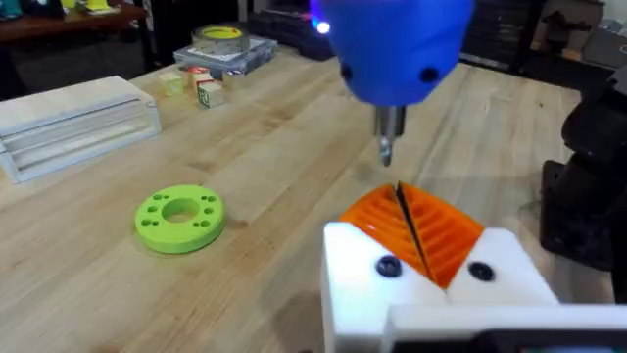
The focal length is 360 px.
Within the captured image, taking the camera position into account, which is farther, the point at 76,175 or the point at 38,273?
the point at 76,175

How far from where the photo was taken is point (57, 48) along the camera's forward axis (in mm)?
3078

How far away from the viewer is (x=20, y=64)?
2.757 metres

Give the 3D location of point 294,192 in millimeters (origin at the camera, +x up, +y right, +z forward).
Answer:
(-15, -20, 439)

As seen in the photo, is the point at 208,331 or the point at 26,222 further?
the point at 26,222

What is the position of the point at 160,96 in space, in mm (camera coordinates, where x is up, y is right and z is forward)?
(144, -260, 616)

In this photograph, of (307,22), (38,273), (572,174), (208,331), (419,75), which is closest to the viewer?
(419,75)

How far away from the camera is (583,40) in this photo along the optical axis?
5.096 feet

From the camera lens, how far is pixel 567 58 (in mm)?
1600

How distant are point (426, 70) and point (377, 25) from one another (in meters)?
0.019

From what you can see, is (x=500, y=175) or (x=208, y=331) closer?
(x=208, y=331)

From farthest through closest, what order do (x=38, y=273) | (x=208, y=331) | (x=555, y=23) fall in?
(x=555, y=23)
(x=38, y=273)
(x=208, y=331)

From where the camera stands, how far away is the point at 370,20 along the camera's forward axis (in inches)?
3.59

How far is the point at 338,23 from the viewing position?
0.096 metres

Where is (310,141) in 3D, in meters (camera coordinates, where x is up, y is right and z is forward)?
(0.058, -0.001, 0.538)

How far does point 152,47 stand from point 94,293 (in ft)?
9.049

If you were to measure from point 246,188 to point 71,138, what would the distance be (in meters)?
0.238

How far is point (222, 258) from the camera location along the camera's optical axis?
1.153 feet

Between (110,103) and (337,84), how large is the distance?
0.410 metres

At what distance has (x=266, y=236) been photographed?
1.241 feet

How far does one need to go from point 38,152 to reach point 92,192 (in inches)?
3.83

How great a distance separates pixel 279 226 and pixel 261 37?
61.9 centimetres

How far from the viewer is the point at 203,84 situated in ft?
1.954
